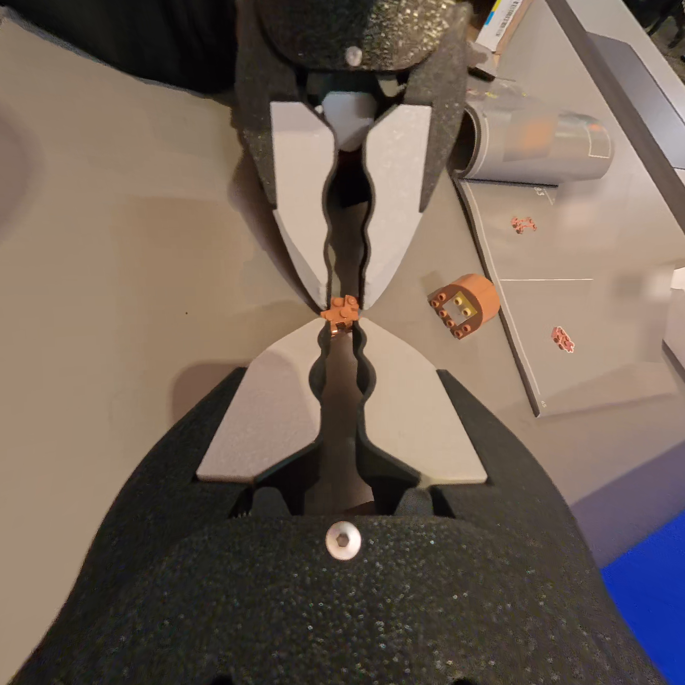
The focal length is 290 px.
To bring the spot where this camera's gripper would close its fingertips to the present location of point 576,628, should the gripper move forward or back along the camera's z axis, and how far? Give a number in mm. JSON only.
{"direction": "back", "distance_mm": 103}

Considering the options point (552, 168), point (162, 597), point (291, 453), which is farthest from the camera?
point (552, 168)

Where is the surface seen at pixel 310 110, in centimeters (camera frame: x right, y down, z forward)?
(-1.3, -9.6, 11.9)

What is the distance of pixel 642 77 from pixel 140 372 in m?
0.677

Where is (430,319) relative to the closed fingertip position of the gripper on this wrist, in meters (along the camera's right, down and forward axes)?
(0.057, -0.006, 0.041)

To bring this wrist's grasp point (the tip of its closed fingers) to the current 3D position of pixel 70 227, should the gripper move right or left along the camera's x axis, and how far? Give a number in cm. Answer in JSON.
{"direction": "left", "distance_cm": 14.6}

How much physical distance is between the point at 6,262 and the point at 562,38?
2.058ft

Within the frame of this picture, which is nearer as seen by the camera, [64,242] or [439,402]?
[439,402]

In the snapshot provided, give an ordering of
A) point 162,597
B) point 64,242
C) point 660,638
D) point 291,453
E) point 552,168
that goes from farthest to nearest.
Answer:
point 552,168 > point 64,242 > point 660,638 > point 291,453 > point 162,597

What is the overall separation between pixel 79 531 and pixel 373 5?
0.229 m

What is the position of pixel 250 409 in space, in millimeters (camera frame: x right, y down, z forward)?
(-26, 19, 80)

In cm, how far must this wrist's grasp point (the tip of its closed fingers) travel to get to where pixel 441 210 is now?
14.2

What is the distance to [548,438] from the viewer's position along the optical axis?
0.174 m

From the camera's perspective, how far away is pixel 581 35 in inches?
15.56

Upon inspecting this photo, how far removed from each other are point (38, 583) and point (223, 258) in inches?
6.20

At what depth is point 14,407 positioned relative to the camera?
0.123m

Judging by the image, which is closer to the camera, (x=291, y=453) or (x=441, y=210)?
(x=291, y=453)

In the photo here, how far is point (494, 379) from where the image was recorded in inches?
7.07

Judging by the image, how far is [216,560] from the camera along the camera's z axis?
0.154ft

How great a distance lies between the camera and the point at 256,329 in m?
0.158

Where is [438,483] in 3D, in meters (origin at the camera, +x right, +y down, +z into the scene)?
(0.021, 0.031, 0.063)

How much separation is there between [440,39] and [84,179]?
0.196 meters

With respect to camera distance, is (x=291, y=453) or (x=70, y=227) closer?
(x=291, y=453)

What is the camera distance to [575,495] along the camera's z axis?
16.5 cm

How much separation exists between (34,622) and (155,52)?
30.2 centimetres

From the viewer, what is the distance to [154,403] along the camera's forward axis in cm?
13.5

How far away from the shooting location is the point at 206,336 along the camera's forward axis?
151mm
